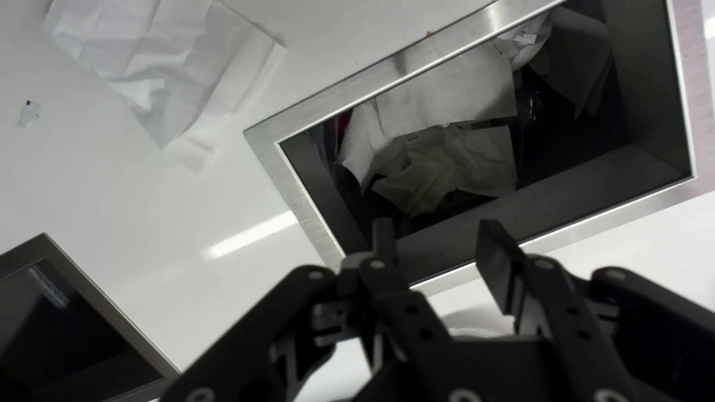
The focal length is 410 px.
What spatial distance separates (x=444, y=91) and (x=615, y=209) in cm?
20.9

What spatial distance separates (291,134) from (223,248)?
11.3 centimetres

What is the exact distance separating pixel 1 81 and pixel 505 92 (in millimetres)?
444

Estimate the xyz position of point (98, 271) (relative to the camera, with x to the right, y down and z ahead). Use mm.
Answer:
(-216, 56, 337)

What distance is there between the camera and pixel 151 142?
0.285 metres

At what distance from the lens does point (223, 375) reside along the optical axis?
0.083 metres

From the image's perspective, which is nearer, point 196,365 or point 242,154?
point 196,365

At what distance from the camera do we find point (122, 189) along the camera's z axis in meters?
0.302

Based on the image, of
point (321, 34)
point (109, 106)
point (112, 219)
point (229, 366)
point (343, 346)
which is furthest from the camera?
point (343, 346)

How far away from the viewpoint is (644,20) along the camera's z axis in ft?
0.873

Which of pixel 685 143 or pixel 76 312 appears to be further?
pixel 76 312

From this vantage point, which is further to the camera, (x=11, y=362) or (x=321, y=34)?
(x=11, y=362)

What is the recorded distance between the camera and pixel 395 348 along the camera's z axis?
3.40 inches

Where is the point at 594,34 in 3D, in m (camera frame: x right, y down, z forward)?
(0.252, -0.182, 0.443)

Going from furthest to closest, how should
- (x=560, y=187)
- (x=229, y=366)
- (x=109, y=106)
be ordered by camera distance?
1. (x=560, y=187)
2. (x=109, y=106)
3. (x=229, y=366)

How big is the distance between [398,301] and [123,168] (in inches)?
10.63

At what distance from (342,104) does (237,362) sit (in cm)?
20.8

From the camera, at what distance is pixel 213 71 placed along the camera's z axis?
10.19 inches

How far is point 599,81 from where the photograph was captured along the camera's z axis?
483mm

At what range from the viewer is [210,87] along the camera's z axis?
0.855 feet

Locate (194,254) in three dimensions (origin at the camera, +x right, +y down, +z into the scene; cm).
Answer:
(-13.3, 4.2, 32.8)

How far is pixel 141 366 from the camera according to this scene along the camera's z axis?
0.386 meters

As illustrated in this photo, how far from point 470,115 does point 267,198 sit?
257 mm
